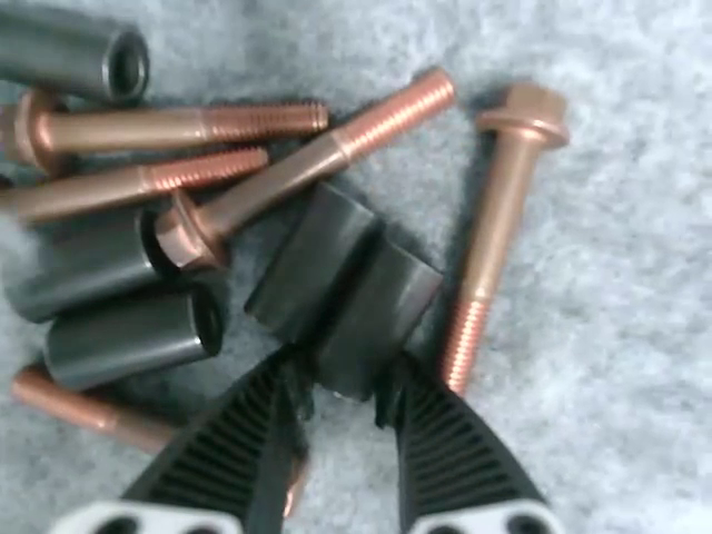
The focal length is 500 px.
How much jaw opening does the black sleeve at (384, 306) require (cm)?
about 1.7 centimetres
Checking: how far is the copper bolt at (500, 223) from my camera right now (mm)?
about 118 millimetres
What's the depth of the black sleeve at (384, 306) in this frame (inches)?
about 4.6 inches
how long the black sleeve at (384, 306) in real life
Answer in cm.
about 3.6 centimetres
